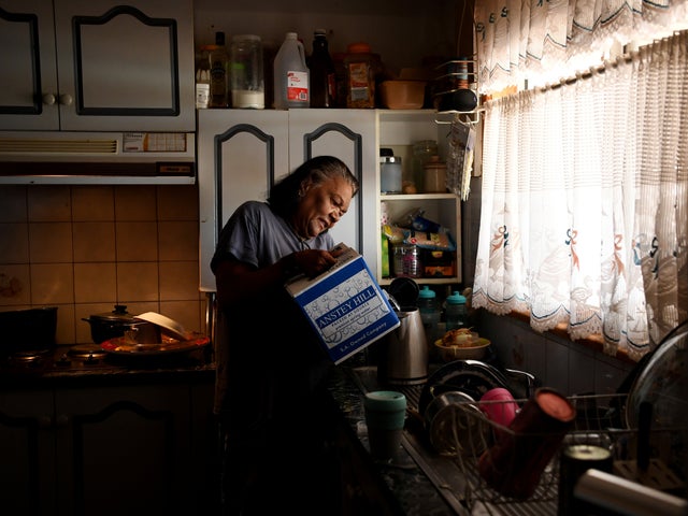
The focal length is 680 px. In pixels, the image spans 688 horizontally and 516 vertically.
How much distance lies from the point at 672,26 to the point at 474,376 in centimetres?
81

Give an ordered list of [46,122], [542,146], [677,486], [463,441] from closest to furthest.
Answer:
[677,486] < [463,441] < [542,146] < [46,122]

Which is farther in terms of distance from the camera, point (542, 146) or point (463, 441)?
point (542, 146)

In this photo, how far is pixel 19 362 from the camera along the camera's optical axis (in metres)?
2.30

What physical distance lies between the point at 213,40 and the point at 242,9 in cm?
17

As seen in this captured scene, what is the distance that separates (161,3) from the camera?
228 centimetres

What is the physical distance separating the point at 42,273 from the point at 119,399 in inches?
27.9

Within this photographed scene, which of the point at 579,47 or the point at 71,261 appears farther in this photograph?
the point at 71,261

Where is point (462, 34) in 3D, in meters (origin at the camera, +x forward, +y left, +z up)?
(2.50, -0.44, 0.83)

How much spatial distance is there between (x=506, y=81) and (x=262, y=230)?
819 mm

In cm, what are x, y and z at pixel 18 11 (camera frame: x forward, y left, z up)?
(220, 105, 80)

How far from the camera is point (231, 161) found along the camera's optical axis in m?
2.30

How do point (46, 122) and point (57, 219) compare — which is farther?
point (57, 219)

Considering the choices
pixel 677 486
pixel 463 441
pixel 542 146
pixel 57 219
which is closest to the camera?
pixel 677 486

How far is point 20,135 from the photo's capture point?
2244mm

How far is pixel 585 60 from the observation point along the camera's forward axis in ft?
5.04

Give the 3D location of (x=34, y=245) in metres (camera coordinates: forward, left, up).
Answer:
(2.65, 1.20, 0.05)

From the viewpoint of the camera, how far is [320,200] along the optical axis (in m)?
1.86

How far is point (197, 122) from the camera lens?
90.8 inches

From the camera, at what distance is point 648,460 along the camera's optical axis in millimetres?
945

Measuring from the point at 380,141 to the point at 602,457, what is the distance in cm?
188

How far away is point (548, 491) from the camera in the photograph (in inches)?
42.1

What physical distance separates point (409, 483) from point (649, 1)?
97cm
